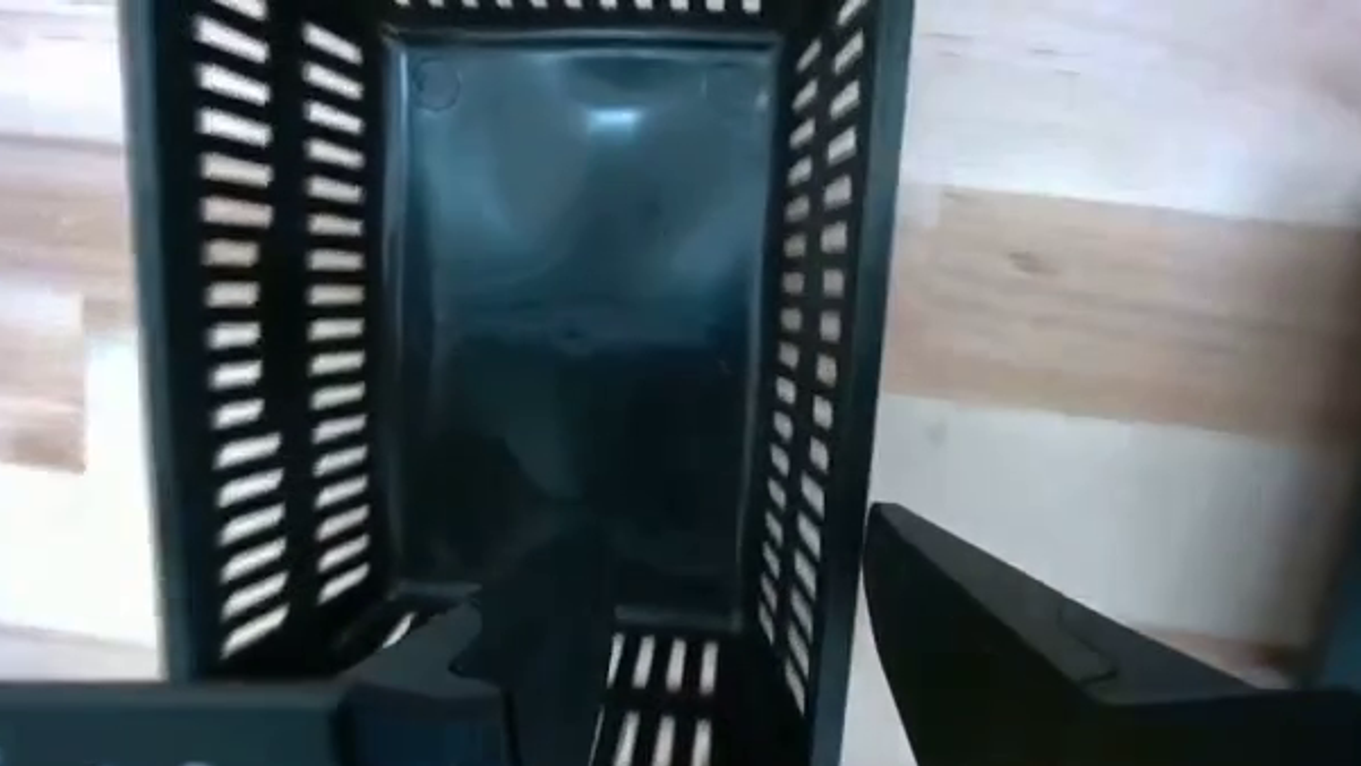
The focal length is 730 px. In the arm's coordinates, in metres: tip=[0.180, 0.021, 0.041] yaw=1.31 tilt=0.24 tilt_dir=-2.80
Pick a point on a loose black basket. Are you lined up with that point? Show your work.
Loose black basket: pixel (574, 295)
Spot straight below the gripper: (754, 464)
Error right in the picture ≈ -0.040 m
Error up in the picture ≈ 0.036 m
Picture right, in the arm's axes = (cos(yaw), sin(yaw)) = (cos(1.31), sin(1.31)) = (0.258, 0.966)
Picture up, in the arm's axes = (-sin(yaw), cos(yaw)) = (-0.966, 0.258)
Move = error right * picture right + error up * picture up = -0.040 * (0.258, 0.966) + 0.036 * (-0.966, 0.258) = (-0.045, -0.029) m
Goal = tip + move = (0.180, 0.021) + (-0.045, -0.029) = (0.135, -0.008) m
Length of the move = sqrt((-0.045)^2 + (-0.029)^2) = 0.054 m
Lined up (within 0.02 m)? 0.054 >= 0.02, so no
